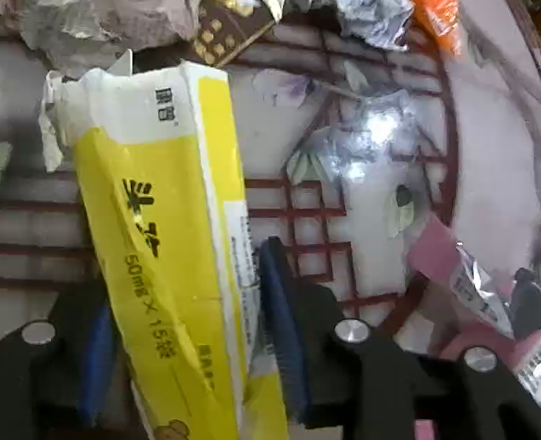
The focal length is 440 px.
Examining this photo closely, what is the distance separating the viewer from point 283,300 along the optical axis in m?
0.10

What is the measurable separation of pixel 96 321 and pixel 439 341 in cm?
20.0

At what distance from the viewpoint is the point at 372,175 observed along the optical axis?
9.12 inches

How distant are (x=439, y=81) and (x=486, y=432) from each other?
10.70 inches

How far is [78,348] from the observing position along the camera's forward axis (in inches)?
3.00

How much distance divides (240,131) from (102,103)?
111mm

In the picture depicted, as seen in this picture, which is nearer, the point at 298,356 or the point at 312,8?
the point at 298,356

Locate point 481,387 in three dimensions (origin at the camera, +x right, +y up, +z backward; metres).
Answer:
(0.039, -0.031, -0.069)

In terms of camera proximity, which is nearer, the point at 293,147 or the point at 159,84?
the point at 159,84

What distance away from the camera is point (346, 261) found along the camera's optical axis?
0.21m

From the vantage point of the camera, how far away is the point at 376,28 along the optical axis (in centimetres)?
23.4

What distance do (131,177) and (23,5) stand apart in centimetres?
10.9

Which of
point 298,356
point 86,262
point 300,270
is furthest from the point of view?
point 300,270

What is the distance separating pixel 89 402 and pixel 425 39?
1.029ft

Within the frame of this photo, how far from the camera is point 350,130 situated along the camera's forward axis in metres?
0.23

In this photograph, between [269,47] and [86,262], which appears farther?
[269,47]

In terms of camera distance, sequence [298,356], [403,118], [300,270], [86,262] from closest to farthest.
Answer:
[298,356] → [86,262] → [300,270] → [403,118]

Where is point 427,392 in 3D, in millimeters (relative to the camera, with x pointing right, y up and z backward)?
(30, -33, -75)

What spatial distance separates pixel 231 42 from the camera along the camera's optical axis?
18.5 cm

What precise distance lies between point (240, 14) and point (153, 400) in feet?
0.55

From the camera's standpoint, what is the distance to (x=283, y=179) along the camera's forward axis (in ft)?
0.68

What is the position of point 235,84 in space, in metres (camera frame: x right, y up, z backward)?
(-0.017, 0.066, -0.207)

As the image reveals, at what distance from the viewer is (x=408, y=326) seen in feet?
0.72
